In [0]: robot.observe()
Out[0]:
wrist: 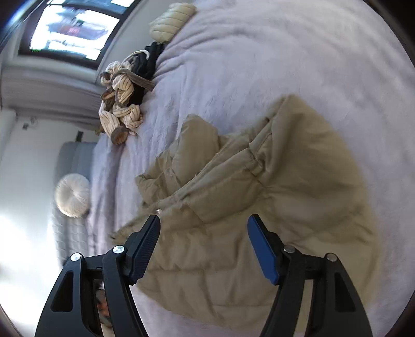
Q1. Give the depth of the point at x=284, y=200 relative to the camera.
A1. It's roughly 15.3 cm from the lens.

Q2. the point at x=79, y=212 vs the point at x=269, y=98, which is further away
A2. That's the point at x=79, y=212.

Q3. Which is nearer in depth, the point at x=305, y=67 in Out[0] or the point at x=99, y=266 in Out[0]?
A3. The closer one is the point at x=99, y=266 in Out[0].

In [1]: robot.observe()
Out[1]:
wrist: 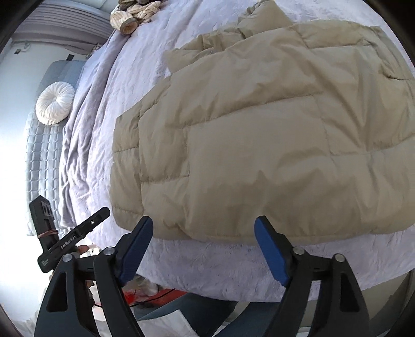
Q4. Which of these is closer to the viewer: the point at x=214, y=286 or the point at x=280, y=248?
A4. The point at x=280, y=248, by the look of it.

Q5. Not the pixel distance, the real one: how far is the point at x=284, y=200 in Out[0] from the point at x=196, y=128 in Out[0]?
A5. Estimated: 16.3 cm.

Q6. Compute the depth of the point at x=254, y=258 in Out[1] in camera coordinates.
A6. The point at x=254, y=258 in Out[1] sits about 17.6 cm away.

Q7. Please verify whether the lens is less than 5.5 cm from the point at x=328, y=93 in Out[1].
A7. no

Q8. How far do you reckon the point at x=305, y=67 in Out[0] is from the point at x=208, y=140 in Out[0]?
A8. They're about 20.8 cm apart.

